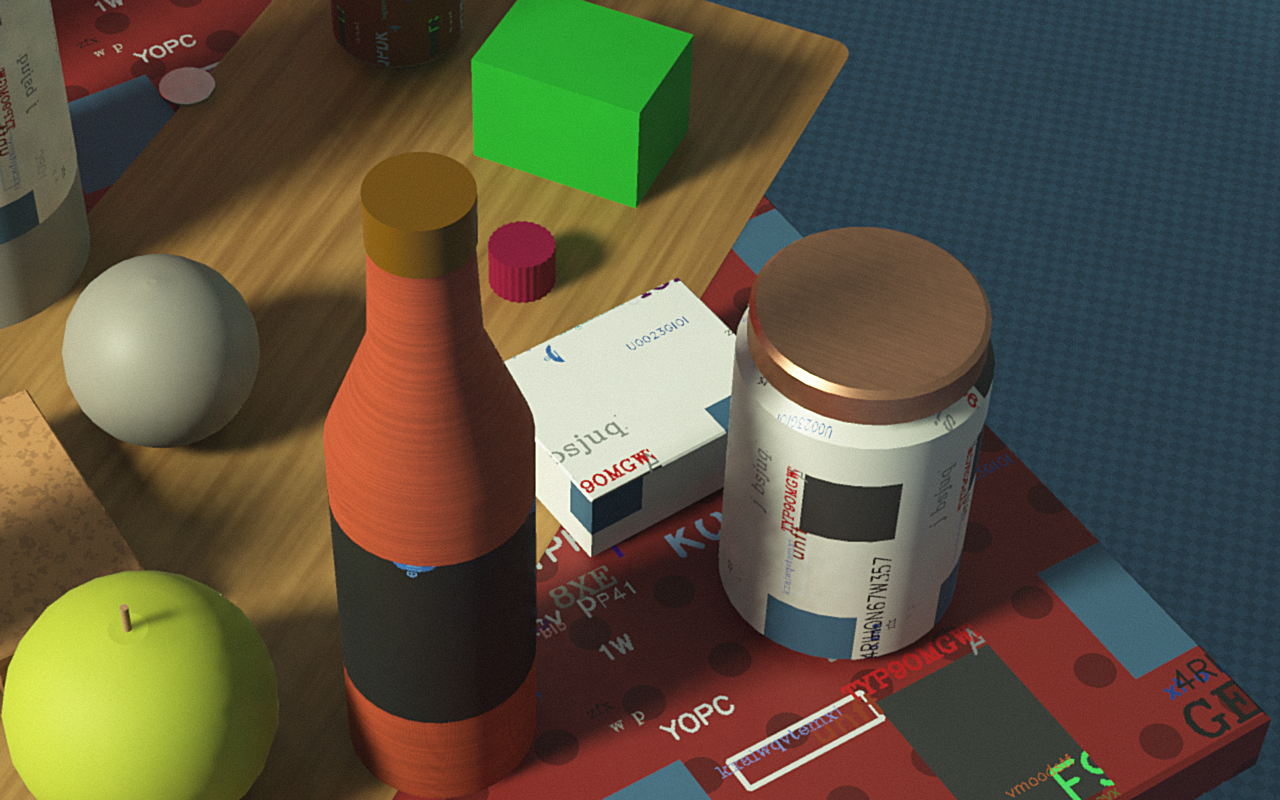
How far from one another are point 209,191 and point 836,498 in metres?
0.33

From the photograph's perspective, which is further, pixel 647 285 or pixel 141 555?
pixel 647 285

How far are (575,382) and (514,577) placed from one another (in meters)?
0.15

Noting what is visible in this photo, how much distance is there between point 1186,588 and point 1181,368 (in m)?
0.21

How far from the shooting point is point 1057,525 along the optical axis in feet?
3.02

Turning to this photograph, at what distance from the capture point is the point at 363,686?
2.655 feet

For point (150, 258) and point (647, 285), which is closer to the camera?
point (150, 258)

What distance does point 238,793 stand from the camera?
31.56 inches

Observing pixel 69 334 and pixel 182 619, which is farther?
pixel 69 334

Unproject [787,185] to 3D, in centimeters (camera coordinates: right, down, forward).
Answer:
(11.7, -17.1, 212.8)

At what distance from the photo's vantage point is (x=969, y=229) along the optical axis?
2.10 m

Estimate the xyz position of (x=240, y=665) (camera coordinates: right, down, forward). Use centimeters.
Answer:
(-11.8, 7.9, 79.2)

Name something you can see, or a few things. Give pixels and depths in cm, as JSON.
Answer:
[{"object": "jar", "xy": [853, 441], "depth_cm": 79.6}, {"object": "coin", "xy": [187, 87], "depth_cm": 105.9}]

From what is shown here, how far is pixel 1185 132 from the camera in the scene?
2.18 meters

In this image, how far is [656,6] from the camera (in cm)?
110.5

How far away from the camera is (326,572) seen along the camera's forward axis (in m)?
0.90

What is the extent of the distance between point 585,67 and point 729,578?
226 millimetres

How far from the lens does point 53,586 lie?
86.2cm
